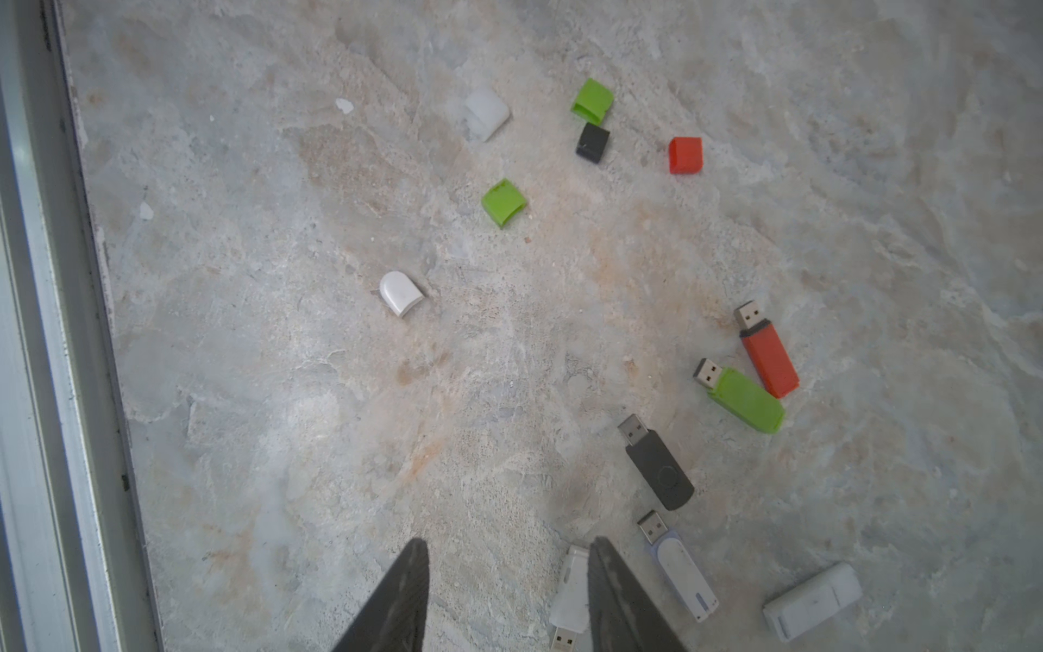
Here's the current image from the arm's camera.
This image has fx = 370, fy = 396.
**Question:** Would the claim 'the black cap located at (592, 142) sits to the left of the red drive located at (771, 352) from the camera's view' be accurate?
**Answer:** yes

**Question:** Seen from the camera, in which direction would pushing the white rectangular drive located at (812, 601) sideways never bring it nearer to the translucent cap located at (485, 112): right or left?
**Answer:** right

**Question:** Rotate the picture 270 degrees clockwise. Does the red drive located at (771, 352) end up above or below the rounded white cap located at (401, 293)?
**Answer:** above

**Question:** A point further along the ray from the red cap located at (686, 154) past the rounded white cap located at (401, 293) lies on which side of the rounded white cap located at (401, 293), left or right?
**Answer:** left

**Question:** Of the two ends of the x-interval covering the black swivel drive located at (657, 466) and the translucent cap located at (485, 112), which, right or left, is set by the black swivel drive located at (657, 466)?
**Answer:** right

